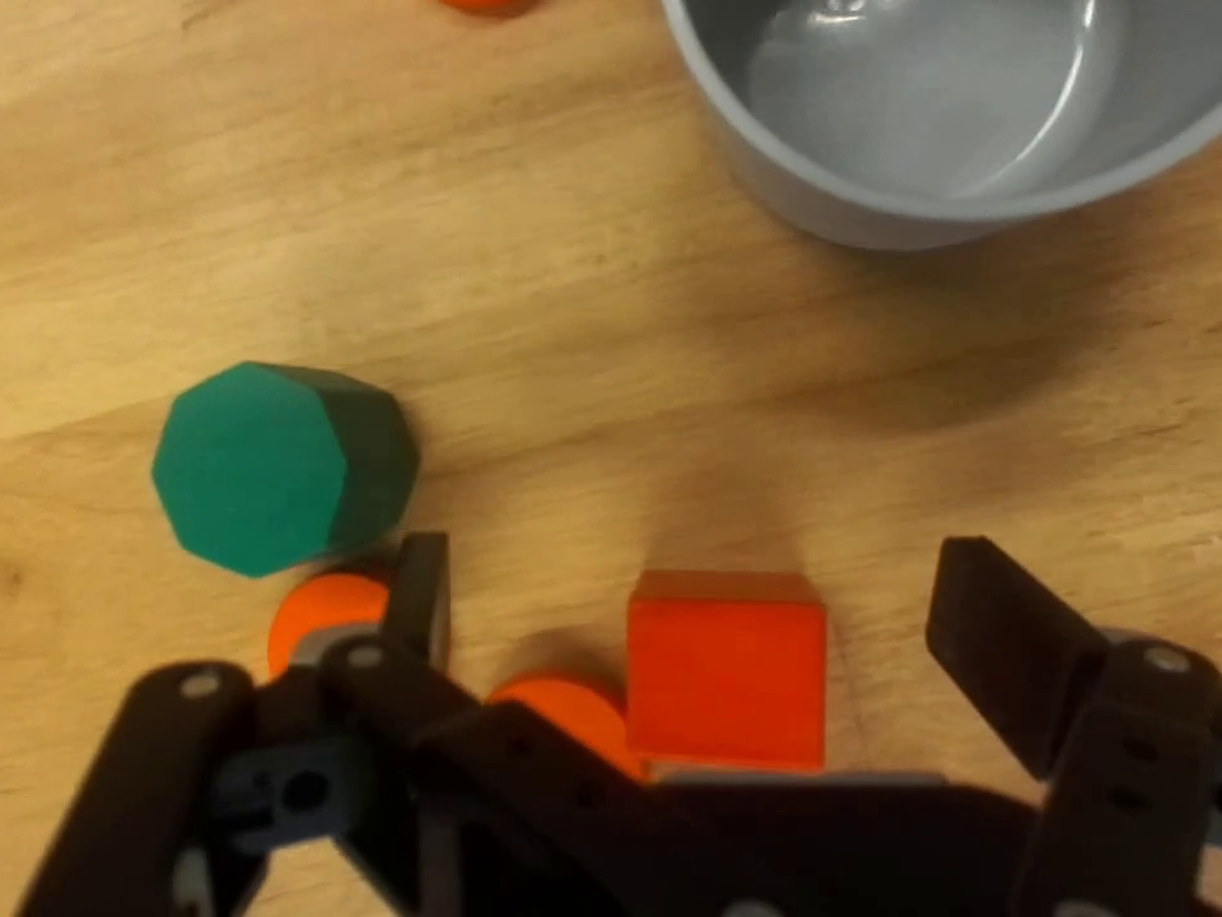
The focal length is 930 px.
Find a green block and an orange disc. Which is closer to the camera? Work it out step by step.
Green block: at (288, 460), depth ≈ 16.5 cm
Orange disc: at (334, 600), depth ≈ 19.4 cm
Compare the depths: 16.5 < 19.4
Closer: green block
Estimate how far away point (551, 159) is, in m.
0.192
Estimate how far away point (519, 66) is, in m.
0.193
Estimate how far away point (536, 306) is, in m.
0.194
